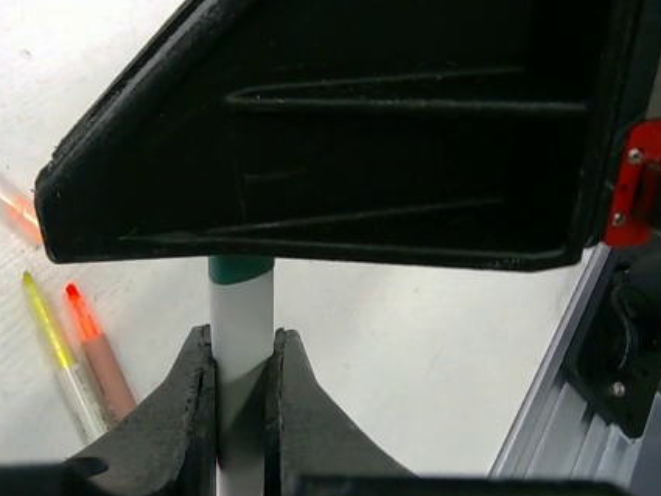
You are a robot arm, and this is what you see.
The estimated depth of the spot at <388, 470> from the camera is 7.1 cm.
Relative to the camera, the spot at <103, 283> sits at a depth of 27.1 cm.
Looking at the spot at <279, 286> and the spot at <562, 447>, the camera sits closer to the spot at <279, 286>.
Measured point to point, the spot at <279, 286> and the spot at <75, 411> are 11.7 cm apart.
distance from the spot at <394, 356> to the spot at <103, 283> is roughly 16.2 cm
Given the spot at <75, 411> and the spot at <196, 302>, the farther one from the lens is the spot at <196, 302>.
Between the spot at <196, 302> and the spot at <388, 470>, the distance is 23.2 cm.
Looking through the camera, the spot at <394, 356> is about 34.2 cm away.
